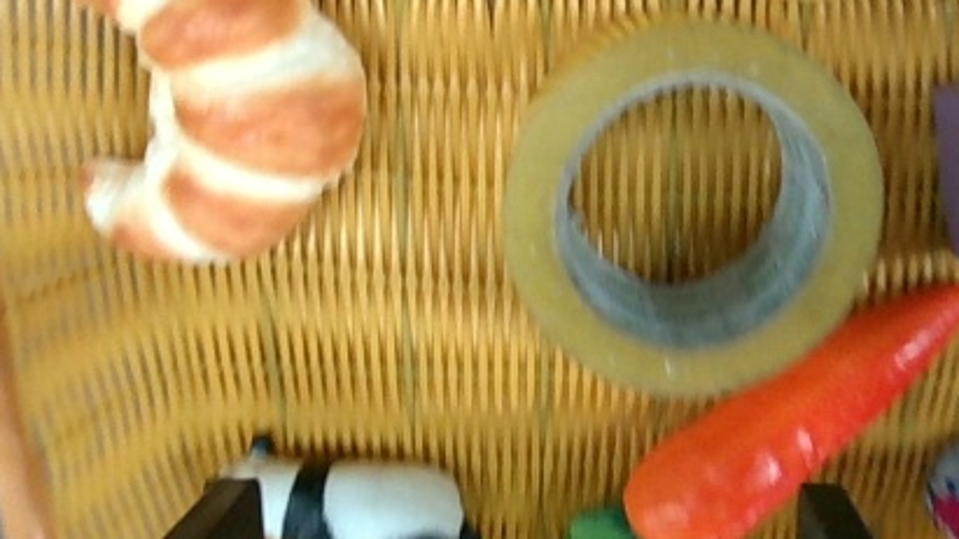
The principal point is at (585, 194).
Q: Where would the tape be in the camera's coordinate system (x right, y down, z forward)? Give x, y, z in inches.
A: (1.6, 1.7, 11.1)
